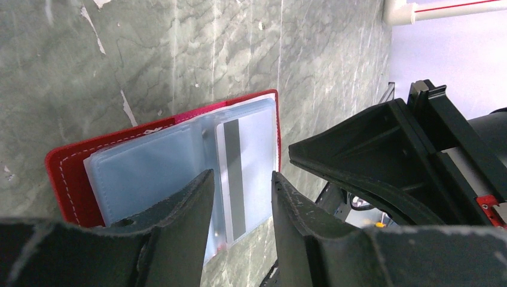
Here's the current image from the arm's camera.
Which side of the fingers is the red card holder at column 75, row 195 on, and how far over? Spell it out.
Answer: Six centimetres left.
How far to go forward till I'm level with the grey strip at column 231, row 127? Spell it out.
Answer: Three centimetres.
